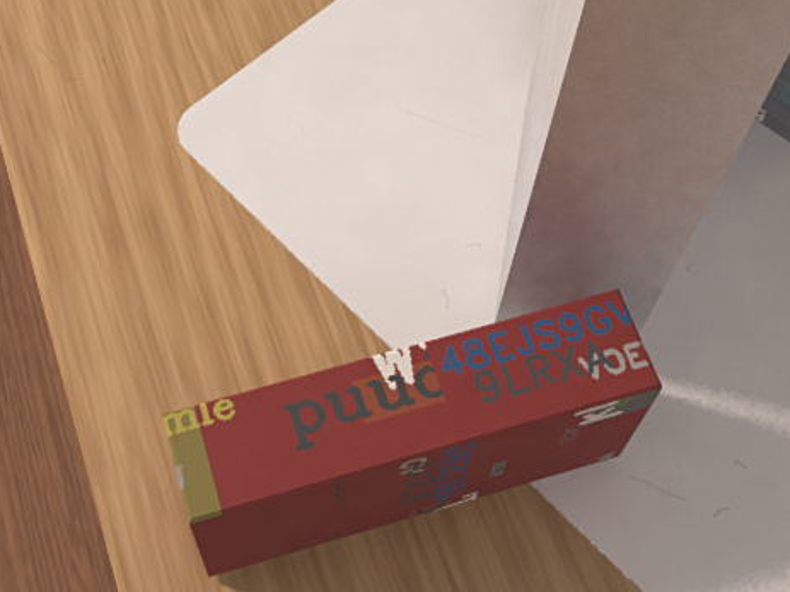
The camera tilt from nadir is 26 degrees.
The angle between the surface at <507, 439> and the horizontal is 89 degrees.
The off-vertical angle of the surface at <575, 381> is 90 degrees.
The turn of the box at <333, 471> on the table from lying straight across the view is 18 degrees.
